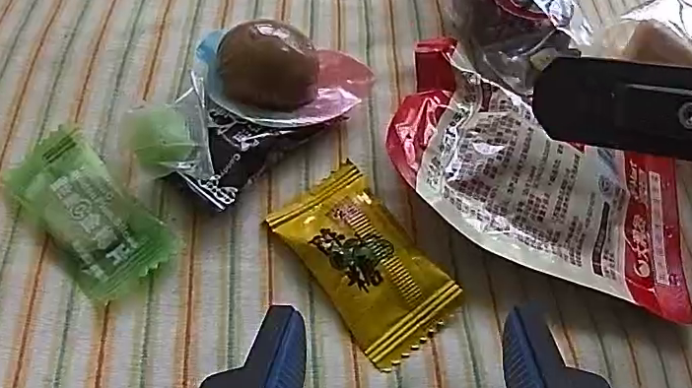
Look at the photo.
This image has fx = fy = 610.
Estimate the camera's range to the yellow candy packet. approx. 13.5 cm
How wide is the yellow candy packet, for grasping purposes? approx. 2.3 cm
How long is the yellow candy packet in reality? approx. 4.6 cm
